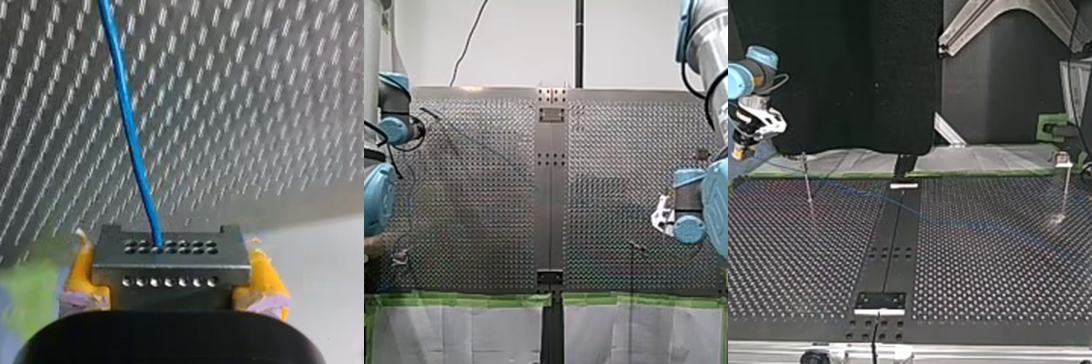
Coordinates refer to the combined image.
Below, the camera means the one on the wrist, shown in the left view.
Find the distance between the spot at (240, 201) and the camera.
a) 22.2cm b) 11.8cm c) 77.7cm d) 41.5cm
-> d
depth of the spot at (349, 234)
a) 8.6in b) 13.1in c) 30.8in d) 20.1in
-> d
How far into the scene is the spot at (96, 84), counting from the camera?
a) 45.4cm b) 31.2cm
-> b
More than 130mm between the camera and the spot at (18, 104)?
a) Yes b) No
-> a
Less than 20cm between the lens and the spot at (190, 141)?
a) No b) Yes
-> a
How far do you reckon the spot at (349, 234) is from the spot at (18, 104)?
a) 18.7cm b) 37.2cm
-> b
